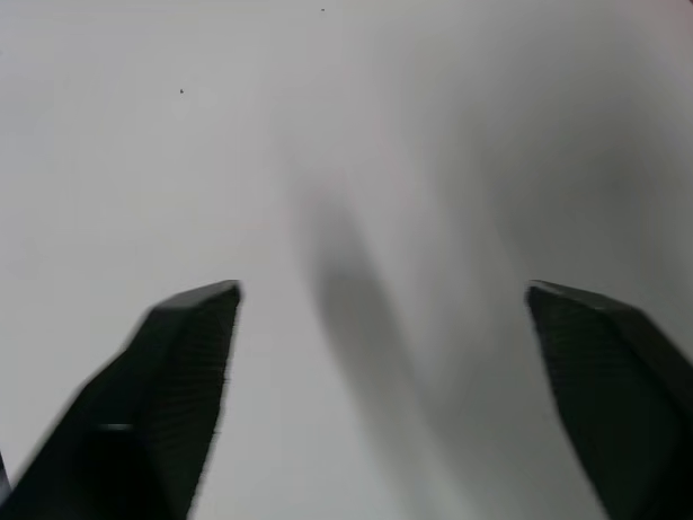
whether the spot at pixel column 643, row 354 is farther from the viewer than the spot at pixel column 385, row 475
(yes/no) no
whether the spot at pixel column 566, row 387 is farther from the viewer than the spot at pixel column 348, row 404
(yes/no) no
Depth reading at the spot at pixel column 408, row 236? approx. 5.7 inches
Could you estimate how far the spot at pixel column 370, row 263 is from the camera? approx. 5.8 inches
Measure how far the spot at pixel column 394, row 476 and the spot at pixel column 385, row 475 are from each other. approx. 0.1 inches
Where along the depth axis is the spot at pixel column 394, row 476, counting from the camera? approx. 5.4 inches
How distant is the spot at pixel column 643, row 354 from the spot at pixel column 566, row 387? approx. 0.9 inches
